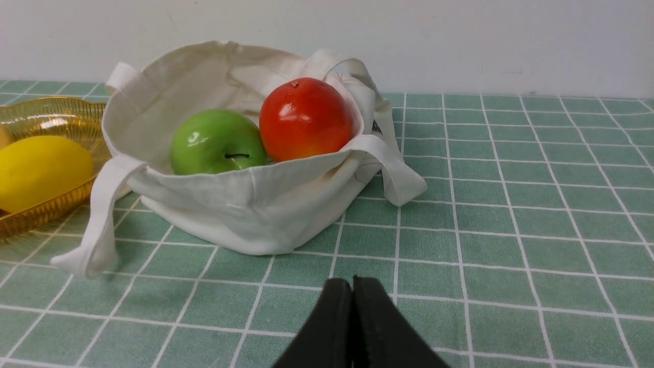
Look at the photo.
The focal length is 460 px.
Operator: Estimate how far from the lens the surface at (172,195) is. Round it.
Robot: 12 inches
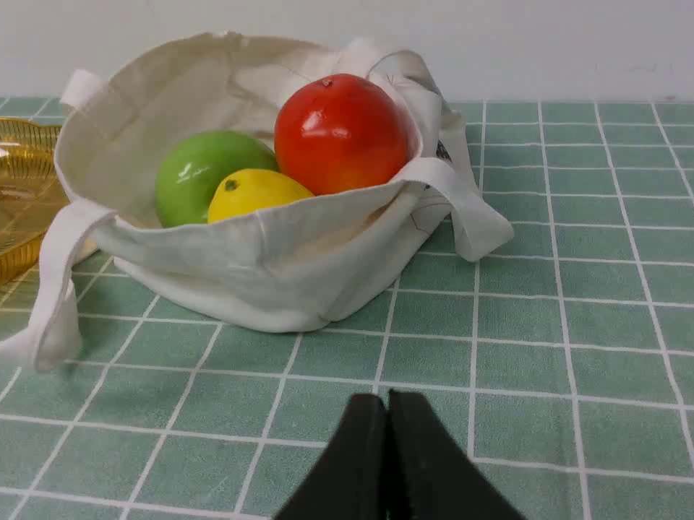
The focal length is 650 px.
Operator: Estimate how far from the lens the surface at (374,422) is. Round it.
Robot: 4 inches
